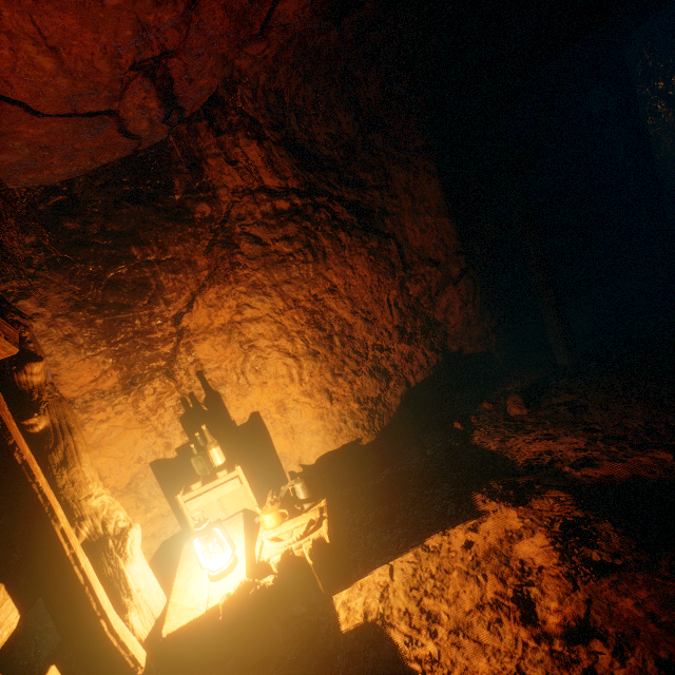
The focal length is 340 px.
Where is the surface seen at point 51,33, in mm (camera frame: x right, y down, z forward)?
(-1820, -1933, 2145)

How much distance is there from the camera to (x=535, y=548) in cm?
233

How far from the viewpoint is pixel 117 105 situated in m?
2.96

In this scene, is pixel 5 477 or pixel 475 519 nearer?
pixel 5 477

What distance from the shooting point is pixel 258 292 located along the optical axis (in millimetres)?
4039

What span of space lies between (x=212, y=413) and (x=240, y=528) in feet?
5.16

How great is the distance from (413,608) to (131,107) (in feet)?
15.4

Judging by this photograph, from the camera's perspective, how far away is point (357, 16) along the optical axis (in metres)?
3.09

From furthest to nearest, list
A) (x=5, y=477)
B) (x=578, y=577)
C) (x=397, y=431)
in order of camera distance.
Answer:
(x=397, y=431)
(x=578, y=577)
(x=5, y=477)

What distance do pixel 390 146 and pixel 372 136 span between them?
0.86 ft

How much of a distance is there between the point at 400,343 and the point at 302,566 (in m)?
3.06

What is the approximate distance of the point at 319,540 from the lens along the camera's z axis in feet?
8.91

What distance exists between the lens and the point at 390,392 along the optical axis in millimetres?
4727

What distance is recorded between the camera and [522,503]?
2.73m

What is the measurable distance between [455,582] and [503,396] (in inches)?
125

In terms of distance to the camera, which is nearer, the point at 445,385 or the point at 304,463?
the point at 304,463

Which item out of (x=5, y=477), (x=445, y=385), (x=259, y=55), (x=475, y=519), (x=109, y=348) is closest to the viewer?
(x=5, y=477)

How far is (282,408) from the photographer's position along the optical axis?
4234mm

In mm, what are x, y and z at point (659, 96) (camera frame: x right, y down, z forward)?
(5829, -4360, 6105)

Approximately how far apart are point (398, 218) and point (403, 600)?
4.18 m

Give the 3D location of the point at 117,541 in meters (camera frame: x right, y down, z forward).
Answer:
(-1.53, 1.42, 2.35)

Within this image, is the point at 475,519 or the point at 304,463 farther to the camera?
the point at 304,463

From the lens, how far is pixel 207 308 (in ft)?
13.3
